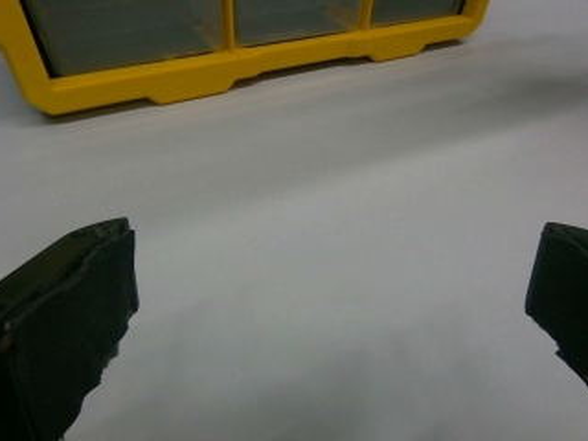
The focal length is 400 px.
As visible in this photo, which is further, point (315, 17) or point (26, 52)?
point (315, 17)

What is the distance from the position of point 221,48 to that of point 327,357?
0.229 m

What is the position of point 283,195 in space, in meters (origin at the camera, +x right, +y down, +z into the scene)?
(-0.005, -0.013, 0.210)

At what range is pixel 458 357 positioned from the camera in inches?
5.84

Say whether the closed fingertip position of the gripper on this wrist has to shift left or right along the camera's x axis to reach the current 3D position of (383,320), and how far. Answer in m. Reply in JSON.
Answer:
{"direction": "right", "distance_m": 0.025}

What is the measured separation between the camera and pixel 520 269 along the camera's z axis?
0.595 ft

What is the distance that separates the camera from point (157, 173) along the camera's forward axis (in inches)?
8.55

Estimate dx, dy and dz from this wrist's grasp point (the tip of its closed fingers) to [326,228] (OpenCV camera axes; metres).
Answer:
(0.005, -0.002, 0.081)

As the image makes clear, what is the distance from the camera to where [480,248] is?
0.190 meters

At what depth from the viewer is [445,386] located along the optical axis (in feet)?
0.459

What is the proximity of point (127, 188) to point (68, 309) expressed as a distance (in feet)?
0.501

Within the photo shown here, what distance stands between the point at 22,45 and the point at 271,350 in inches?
8.38

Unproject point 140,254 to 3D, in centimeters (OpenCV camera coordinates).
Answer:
(-6.8, 1.5, 17.6)

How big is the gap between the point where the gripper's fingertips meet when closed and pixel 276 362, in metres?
0.056

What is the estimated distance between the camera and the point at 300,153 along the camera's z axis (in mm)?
239

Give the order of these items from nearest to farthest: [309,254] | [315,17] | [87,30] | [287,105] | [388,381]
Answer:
[388,381]
[309,254]
[87,30]
[287,105]
[315,17]

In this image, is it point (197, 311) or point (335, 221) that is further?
point (335, 221)

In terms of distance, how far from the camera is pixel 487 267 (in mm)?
181

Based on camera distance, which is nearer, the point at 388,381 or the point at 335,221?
the point at 388,381

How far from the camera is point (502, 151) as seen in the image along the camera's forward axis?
0.827ft

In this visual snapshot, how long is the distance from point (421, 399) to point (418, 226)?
8.7cm

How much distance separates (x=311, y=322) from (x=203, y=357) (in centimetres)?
4.3

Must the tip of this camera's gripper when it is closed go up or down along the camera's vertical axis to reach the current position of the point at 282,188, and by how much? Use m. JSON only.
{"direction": "up", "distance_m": 0.024}

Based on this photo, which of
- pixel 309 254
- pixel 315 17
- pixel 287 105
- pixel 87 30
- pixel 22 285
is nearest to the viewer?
pixel 22 285

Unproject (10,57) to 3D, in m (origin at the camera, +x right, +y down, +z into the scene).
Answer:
(-0.156, -0.090, 0.216)

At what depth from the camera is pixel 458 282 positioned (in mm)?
174

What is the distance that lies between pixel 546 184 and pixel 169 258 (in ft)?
0.695
